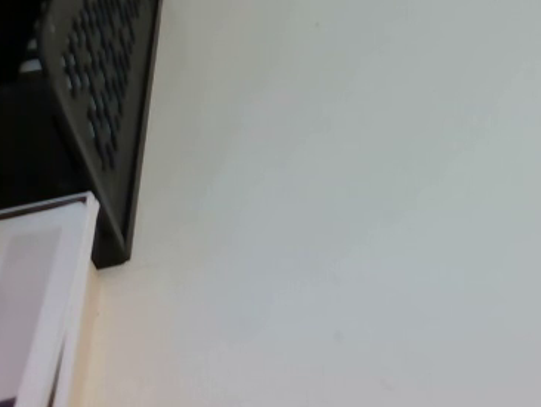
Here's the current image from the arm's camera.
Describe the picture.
A mostly bare, pale surface fills the view, with part of a black perforated object at the upper left and a white-edged, box-like object below it.

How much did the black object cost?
Can't tell from the photo

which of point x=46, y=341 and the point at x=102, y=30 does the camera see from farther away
the point at x=102, y=30

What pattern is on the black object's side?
Rows of small elongated holes

